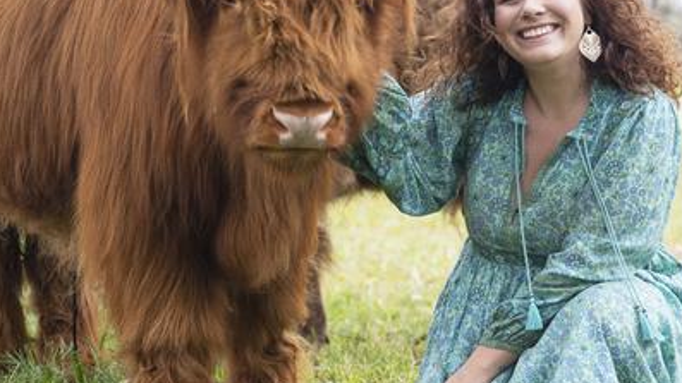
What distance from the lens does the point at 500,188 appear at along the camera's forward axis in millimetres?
2856

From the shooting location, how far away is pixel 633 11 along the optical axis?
2854 millimetres

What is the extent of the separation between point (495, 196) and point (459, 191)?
437 millimetres

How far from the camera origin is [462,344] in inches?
114

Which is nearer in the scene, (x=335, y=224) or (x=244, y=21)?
(x=244, y=21)

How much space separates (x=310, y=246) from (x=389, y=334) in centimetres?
193

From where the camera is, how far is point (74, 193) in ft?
10.1

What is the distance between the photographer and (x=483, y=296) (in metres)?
2.92

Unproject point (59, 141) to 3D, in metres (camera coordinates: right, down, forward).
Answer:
(-0.85, -0.15, 3.05)

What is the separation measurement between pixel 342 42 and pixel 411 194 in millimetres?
772

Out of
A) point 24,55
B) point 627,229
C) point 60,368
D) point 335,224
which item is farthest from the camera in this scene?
point 335,224

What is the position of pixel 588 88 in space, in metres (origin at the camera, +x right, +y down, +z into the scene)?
(0.71, -0.29, 2.84)

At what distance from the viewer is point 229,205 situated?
2.76 metres

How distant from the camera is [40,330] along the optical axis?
13.5 feet

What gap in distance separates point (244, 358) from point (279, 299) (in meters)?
0.29

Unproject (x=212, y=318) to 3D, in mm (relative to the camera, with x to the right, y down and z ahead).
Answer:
(-366, 361, 2889)

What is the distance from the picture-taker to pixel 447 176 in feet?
9.78

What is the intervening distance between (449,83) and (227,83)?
95 cm

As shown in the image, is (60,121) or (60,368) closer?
(60,121)

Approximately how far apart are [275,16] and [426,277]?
433 cm

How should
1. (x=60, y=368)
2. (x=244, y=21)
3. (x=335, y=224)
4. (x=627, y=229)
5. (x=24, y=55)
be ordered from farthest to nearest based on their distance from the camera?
(x=335, y=224)
(x=60, y=368)
(x=24, y=55)
(x=627, y=229)
(x=244, y=21)

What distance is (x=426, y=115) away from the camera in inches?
118

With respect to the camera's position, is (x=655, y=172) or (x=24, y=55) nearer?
(x=655, y=172)
